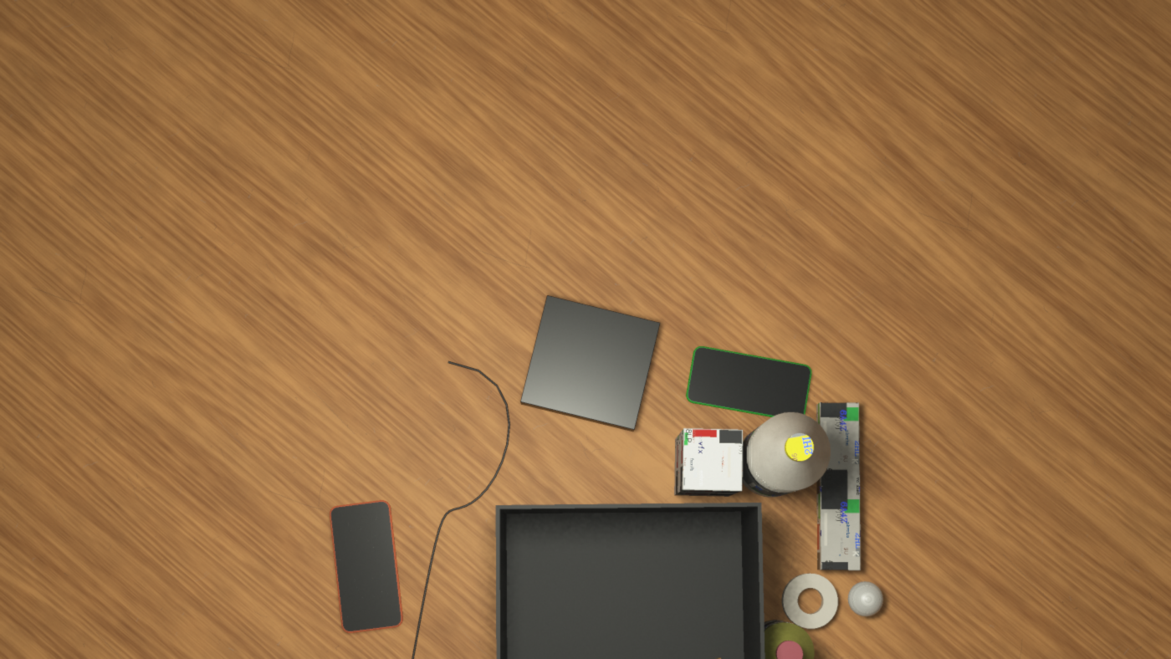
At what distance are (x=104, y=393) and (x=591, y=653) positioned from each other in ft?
2.26

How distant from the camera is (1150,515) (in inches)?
93.18

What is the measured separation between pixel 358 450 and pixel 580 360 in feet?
0.98

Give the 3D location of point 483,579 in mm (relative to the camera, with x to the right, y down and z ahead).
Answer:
(-126, 310, 2353)

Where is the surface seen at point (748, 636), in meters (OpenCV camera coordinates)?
(0.195, 0.367, 2.279)

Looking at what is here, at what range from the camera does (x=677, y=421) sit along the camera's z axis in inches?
93.61

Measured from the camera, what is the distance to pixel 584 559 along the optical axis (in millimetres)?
2353

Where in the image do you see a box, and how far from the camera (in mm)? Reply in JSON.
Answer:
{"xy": [708, 462], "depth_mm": 2180}

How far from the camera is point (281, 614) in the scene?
234.6 centimetres

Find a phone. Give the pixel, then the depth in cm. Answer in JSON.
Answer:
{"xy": [365, 566], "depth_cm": 234.6}

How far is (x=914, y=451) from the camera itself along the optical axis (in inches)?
93.50

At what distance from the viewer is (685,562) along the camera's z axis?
2.35 meters

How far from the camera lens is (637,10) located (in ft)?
8.01

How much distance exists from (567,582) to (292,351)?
449 mm

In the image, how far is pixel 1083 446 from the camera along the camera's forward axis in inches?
93.57

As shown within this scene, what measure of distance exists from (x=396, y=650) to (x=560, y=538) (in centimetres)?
24.5
